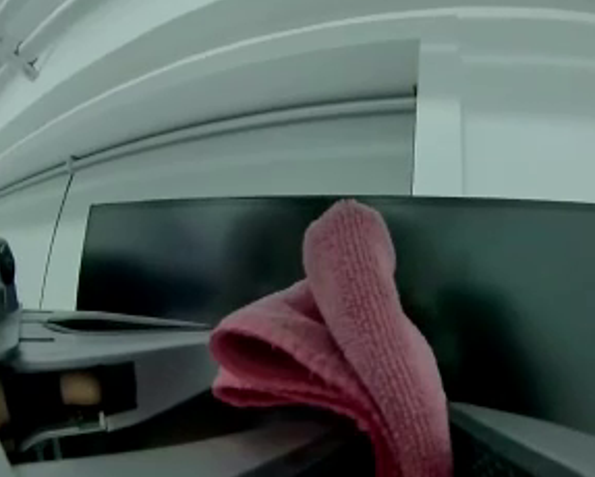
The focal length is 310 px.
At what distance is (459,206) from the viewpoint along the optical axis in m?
0.187

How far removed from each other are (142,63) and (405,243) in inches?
54.09

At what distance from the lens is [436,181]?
20.15 inches

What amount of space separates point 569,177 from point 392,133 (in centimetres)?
48.3

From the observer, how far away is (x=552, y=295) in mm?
152

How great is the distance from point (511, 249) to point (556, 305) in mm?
49

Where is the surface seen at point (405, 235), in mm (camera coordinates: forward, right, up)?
(195, 69, 2)

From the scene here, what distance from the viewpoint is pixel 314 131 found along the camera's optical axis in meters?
0.933

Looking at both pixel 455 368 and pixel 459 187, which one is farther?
pixel 459 187

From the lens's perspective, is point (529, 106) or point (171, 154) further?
point (171, 154)

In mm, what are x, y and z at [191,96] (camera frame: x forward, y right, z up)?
(1050, -372, 467)

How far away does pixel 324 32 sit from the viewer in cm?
76.1

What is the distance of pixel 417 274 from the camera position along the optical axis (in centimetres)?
18.5

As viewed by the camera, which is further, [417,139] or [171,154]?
[171,154]

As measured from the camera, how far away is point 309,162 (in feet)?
2.974

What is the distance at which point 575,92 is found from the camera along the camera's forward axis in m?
0.460

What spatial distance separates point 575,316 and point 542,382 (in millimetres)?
50

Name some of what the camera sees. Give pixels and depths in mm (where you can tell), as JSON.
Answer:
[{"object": "dark monitor", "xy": [571, 291], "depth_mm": 147}, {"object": "pink cloth", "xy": [363, 395]}]
